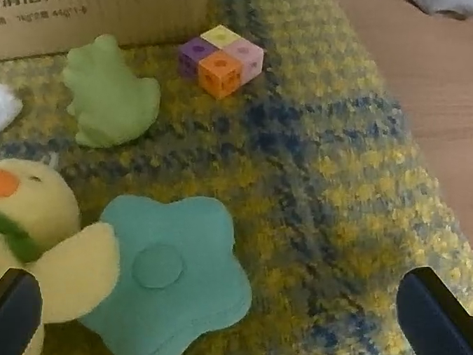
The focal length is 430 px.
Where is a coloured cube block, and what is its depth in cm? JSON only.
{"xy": [221, 72], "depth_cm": 25.4}
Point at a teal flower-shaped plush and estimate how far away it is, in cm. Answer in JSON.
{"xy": [182, 287], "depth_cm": 16.3}
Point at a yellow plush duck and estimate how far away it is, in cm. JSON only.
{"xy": [15, 211], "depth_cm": 15.6}
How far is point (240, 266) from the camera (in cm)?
17.4
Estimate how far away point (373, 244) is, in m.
0.199
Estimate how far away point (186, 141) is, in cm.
24.1
